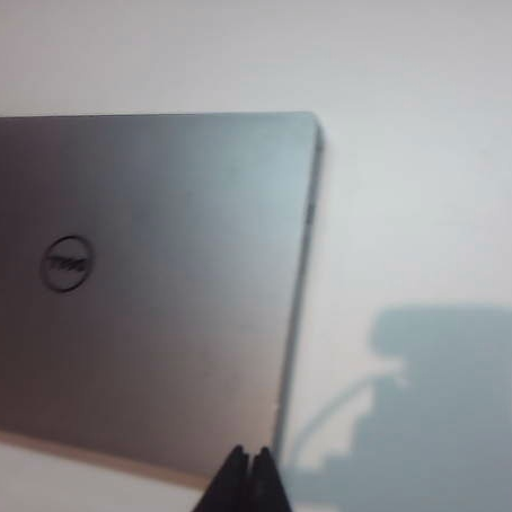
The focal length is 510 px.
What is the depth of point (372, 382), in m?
0.290
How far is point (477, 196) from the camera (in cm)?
30.2
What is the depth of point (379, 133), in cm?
33.0
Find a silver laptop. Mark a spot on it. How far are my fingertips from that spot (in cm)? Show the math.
Where the fingertips would meet: at (252, 468), depth: about 9.6 cm
Silver laptop: at (134, 245), depth: about 33.5 cm
Ahead = object depth - fingertip depth = 33.5 - 9.6 = 23.9 cm
Right of the fingertips: about -9.9 cm
Down from the fingertips: about -5.3 cm
Distance = sqrt(ahead^2 + right^2 + down^2) = sqrt(23.9^2 + (-9.9)^2 + (-5.3)^2) = 26.4 cm
